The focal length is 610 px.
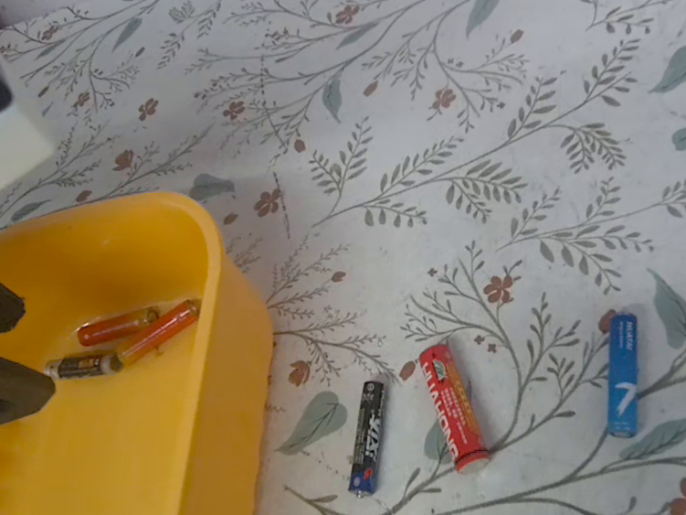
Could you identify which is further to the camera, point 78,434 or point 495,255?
point 78,434

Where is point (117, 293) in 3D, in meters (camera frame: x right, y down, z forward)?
(-0.116, 0.018, 0.338)

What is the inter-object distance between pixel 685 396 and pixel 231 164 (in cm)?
26.9

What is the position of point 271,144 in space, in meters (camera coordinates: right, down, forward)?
(-0.039, -0.061, 0.368)

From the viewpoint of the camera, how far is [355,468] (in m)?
0.238

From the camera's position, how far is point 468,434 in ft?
0.729

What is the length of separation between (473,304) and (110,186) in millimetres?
260

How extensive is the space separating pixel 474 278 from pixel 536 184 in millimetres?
52

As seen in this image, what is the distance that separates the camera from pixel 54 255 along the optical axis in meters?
0.320

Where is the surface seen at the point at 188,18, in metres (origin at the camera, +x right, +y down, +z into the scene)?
(-0.109, -0.161, 0.473)

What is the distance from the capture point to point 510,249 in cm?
26.6

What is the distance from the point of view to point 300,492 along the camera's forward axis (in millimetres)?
253

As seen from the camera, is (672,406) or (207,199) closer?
(672,406)

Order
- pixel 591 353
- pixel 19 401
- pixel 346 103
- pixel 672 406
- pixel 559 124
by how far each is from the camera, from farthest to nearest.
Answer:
pixel 346 103, pixel 559 124, pixel 19 401, pixel 591 353, pixel 672 406

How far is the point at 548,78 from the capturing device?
11.99 inches

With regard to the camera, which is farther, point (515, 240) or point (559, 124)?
point (559, 124)

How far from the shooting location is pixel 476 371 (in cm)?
24.5

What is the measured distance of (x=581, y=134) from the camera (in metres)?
0.280

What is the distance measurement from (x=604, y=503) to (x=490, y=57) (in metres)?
0.220

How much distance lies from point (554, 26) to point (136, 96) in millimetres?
285

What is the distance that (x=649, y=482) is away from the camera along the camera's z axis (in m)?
0.198

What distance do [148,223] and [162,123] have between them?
0.483 feet

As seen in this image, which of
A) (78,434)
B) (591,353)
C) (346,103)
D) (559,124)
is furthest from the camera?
(346,103)
